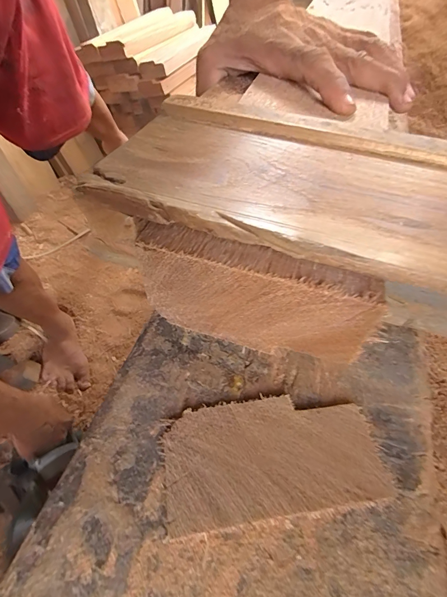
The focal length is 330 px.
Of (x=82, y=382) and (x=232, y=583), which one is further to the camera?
(x=82, y=382)

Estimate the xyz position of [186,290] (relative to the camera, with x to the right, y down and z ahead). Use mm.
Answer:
(-17, -4, 154)

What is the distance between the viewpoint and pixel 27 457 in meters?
0.504

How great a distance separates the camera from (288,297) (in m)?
0.135

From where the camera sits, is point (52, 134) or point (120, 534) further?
point (52, 134)

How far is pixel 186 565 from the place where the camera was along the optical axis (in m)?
0.140

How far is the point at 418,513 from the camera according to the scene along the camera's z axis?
154 mm

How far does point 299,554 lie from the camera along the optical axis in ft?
0.471

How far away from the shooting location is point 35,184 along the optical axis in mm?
1280

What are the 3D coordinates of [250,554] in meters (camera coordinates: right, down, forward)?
(0.012, 0.112, 0.143)

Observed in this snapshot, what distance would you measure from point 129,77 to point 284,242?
1.357 m

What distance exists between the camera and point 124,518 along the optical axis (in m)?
0.149

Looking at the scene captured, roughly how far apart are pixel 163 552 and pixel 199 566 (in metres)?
0.017

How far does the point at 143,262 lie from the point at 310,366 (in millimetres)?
118

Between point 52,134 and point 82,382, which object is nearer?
point 52,134

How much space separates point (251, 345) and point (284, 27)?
25.2 centimetres

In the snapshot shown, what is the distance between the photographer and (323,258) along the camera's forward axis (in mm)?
121

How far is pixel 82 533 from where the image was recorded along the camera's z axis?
0.477 feet

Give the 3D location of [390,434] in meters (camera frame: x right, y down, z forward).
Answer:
(0.090, 0.073, 0.175)

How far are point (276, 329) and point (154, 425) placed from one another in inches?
3.34

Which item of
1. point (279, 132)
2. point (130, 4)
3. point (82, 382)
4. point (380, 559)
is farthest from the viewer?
point (130, 4)

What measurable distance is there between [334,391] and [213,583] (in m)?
0.108

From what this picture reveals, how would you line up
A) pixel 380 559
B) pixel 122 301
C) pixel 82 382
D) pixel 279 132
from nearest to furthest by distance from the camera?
pixel 380 559 → pixel 279 132 → pixel 82 382 → pixel 122 301
